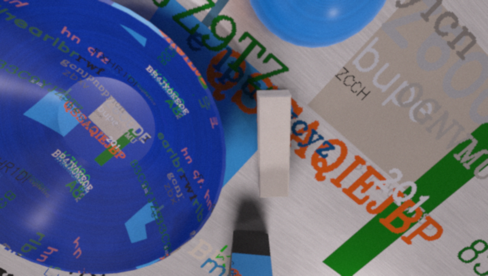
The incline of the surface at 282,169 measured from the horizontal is 0°.
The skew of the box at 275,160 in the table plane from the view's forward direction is 2°.
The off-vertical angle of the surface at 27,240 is 37°.
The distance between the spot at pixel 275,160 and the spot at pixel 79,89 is 10.8 cm.
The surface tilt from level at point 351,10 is 37°.
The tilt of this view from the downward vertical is 21°.
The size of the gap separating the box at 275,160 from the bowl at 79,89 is 2.8 cm.
